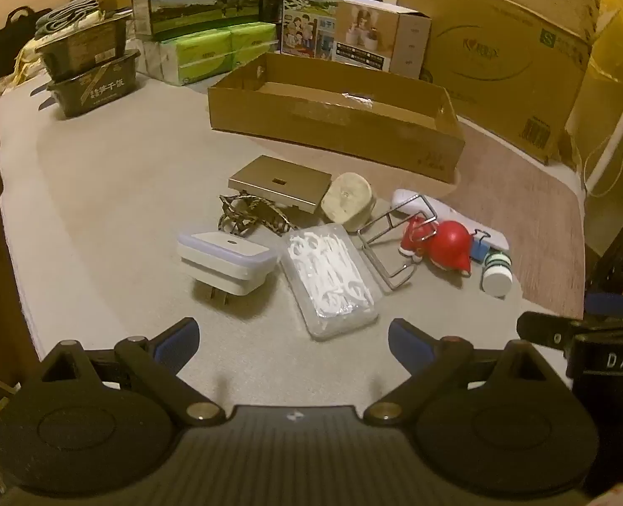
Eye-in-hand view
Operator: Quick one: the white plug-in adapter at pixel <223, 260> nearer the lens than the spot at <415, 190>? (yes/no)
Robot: Yes.
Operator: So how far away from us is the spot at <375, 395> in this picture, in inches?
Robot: 7.9
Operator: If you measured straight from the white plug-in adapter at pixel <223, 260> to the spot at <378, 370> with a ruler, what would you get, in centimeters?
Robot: 13.4
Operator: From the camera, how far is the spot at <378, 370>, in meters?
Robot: 0.213
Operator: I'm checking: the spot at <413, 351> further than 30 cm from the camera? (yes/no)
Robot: No.
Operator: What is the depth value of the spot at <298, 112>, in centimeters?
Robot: 35.0
